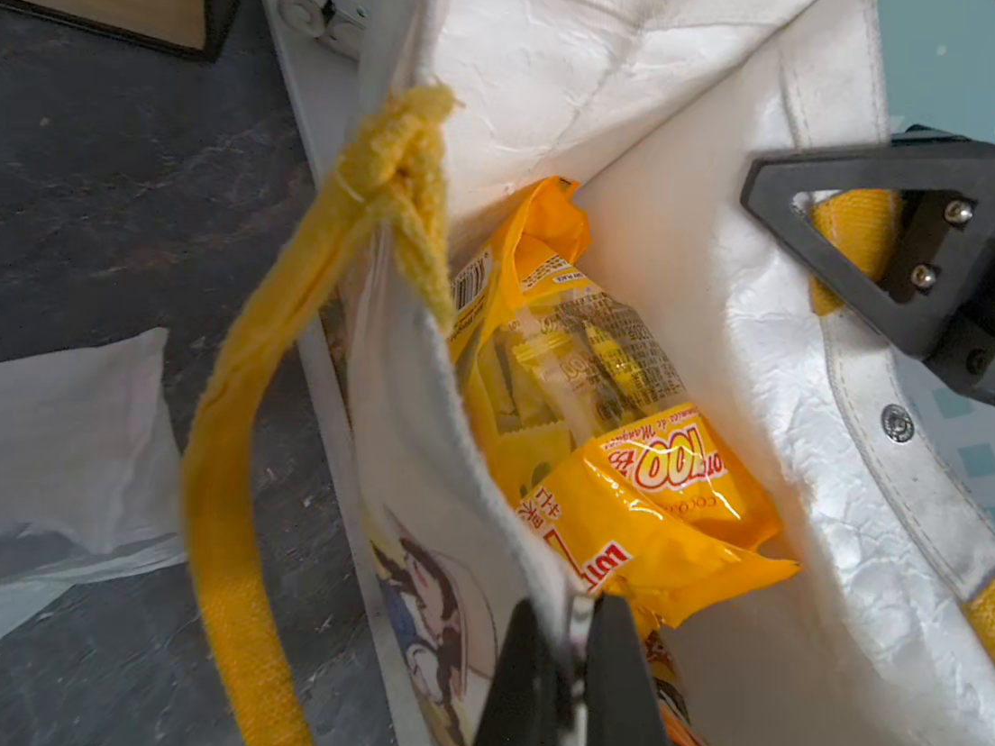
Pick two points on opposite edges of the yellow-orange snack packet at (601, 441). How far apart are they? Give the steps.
Real size ≈ 12.7 cm
Opposite edges: (482, 249), (704, 606)
Size in the image = √((704 - 482)² + (606 - 249)²) = 420 px
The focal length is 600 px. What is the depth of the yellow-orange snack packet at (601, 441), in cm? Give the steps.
Distance = focal length · real size / size in the image = 600 · 12.7 / 420 = 18.1 cm
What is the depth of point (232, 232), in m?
0.285
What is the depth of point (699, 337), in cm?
20.9
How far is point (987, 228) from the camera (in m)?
0.183
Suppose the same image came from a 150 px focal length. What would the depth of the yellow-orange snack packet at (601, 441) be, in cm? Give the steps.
Distance = focal length · real size / size in the image = 150 · 12.7 / 420 = 4.5 cm
